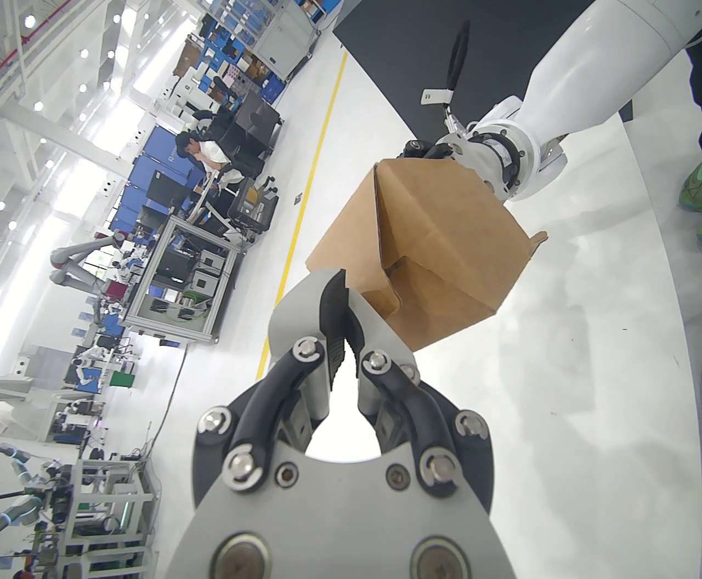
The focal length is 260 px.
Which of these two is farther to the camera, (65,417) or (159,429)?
(65,417)

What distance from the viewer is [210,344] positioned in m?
3.094

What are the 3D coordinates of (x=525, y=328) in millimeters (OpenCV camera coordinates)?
(255, 50, 359)

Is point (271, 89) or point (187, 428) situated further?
point (271, 89)

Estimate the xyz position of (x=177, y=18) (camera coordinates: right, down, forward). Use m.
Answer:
(-4.079, -6.754, 5.798)

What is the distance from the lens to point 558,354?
32.1cm

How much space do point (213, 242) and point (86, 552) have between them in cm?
346.0

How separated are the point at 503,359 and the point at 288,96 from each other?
579.1 cm

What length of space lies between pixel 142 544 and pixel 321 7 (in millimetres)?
9051

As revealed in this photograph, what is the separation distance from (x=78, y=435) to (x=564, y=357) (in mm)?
10157

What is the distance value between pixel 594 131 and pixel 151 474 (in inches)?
183.14

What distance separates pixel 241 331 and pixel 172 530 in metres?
1.981

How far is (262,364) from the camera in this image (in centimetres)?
209.1

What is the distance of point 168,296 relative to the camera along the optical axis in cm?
321.8

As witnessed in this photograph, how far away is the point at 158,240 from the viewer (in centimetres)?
268.6

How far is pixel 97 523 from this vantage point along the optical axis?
8.392 feet

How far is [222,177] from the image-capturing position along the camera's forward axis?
117.45 inches

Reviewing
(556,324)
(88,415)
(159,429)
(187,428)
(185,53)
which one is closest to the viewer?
(556,324)

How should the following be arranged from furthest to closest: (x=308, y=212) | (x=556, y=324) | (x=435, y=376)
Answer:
(x=308, y=212) → (x=435, y=376) → (x=556, y=324)

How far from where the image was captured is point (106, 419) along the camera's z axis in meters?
6.965

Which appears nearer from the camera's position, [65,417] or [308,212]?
[308,212]

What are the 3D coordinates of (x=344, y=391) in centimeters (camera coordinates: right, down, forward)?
(0.5, 21.1, 55.7)

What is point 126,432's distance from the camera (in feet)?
15.493
